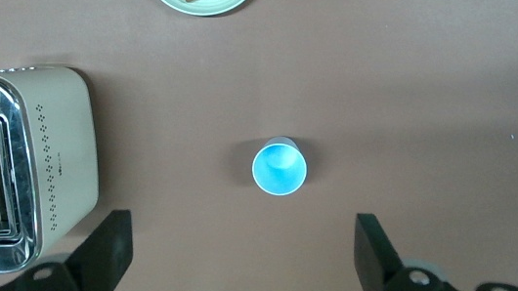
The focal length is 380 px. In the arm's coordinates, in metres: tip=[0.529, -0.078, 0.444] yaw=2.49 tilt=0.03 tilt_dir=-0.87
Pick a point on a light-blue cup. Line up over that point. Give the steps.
Light-blue cup: pixel (279, 167)
Where the gripper would land: (269, 106)
Offset right in the picture ≈ 0.013 m
Offset up in the picture ≈ -0.094 m
Picture right, in the arm's axes = (cos(yaw), sin(yaw)) = (cos(2.49), sin(2.49)) = (-0.795, 0.606)
Picture up, in the arm's axes = (-sin(yaw), cos(yaw)) = (-0.606, -0.795)
Move = offset right * picture right + offset up * picture up = 0.013 * (-0.795, 0.606) + (-0.094) * (-0.606, -0.795) = (0.047, 0.083) m
Goal = tip + move = (0.529, -0.078) + (0.047, 0.083) = (0.576, 0.005) m
Distance to move = sqrt(0.047^2 + 0.083^2) = 0.095 m
Lined up already (within 0.02 m)? 0.095 >= 0.02, so no
